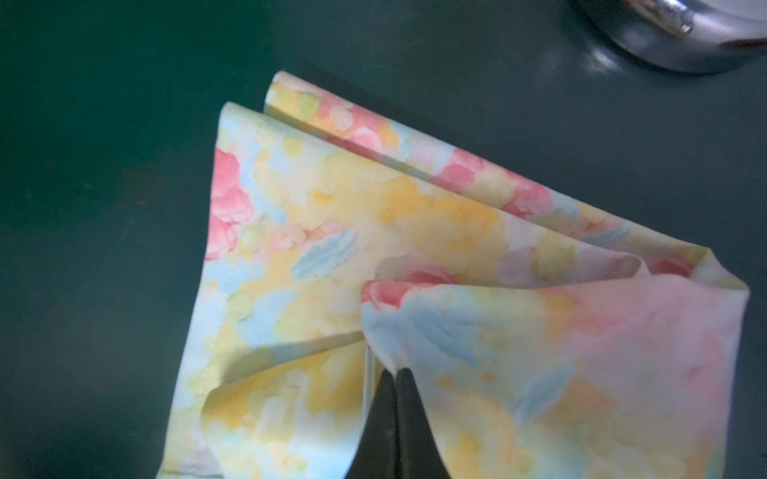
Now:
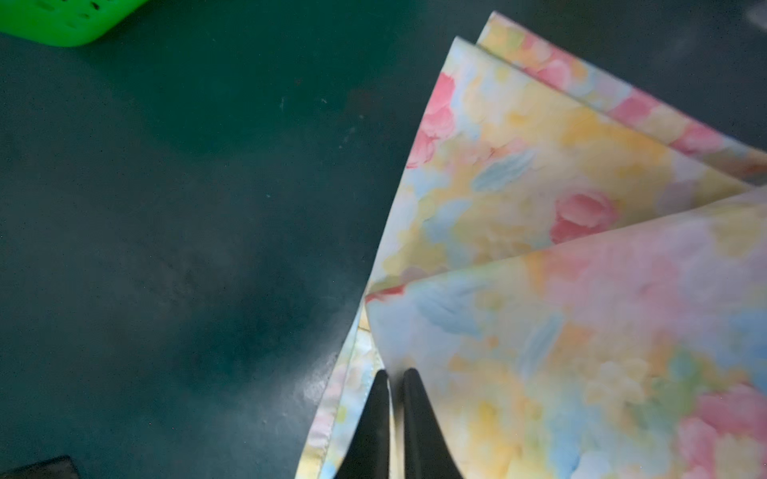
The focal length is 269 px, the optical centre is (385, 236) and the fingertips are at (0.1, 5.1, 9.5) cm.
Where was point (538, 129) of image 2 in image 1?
[351, 206]
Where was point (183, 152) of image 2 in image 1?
out of view
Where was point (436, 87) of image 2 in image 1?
[216, 165]
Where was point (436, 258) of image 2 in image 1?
[260, 365]
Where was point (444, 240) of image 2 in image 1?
[268, 340]
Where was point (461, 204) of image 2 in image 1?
[284, 296]
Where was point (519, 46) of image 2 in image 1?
[314, 113]
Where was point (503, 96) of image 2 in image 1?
[301, 173]
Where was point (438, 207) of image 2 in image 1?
[254, 303]
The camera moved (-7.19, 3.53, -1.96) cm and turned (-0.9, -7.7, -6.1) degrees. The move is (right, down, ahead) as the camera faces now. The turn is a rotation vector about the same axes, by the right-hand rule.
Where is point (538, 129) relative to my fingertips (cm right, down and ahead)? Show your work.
In image 1: (351, 206)
Lens distortion: small
With the camera's turn undone = (351, 206) rotated by (0.9, 7.7, 6.1) degrees = (391, 200)
Disparity in x = 391 − 538 = -147 px
Pixels from centre = 391 − 385 = 6 px
Depth = (focal length × move right − pixels from centre × move ahead) / disparity = (269 × (-7.19) − 6 × (-1.96)) / (-147) = (-1934.11 − (-11.76)) / (-147) = -1922.35 / (-147) = 13.1 cm
Right of the camera ≈ 7.5 cm
Down from the camera ≈ -4.9 cm
From the fingertips = (right, down, depth) − fingertips = (7.5, -4.9, 13.1) − (0.1, 5.1, 9.5) = (7.4, -10.0, 3.6) cm
If I closed now, would that point be between the fingertips? no
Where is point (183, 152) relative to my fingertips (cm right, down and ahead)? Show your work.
In image 1: out of view, so can't triangulate
Depth ≈ 15.4 cm
Right of the camera ≈ -11.6 cm
Down from the camera ≈ -4.5 cm
From the fingertips = (right, down, depth) − fingertips = (-11.6, -4.5, 15.4) − (0.1, 5.1, 9.5) = (-11.7, -9.6, 5.9) cm
If I closed now, would that point be between the fingertips? no
